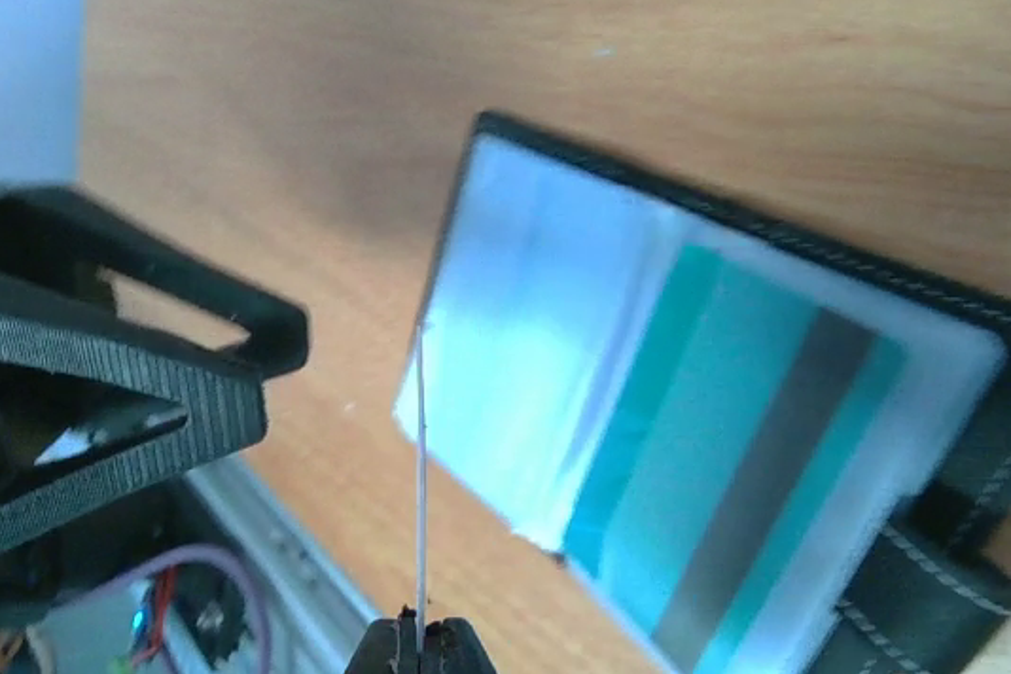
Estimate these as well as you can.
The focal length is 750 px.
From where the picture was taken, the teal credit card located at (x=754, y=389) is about fifteen centimetres away.
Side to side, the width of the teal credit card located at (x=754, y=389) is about five centimetres.
